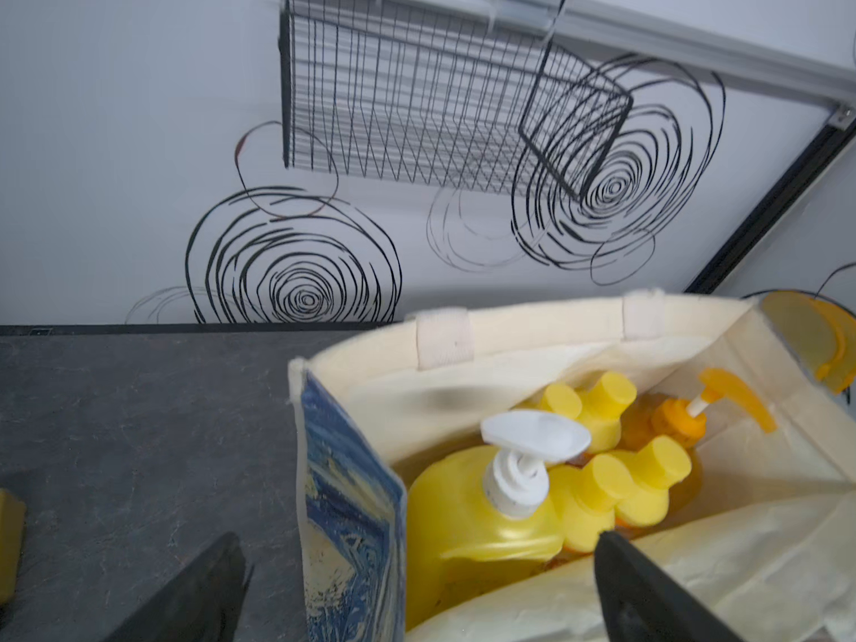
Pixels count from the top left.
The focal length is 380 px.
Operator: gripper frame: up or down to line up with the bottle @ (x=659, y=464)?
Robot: down
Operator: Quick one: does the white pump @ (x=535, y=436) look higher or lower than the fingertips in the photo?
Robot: higher
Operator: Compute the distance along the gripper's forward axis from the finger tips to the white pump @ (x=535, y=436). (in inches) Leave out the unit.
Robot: 3.3
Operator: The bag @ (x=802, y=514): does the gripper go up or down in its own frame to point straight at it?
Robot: down
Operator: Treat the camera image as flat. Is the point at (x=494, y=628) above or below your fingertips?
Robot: below
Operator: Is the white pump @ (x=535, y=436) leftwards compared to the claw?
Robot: nope
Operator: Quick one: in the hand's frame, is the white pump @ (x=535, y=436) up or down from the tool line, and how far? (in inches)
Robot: 1.6 down
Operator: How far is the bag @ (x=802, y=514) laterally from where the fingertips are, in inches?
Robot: 9.4 to the right
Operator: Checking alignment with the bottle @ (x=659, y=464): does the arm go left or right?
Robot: right
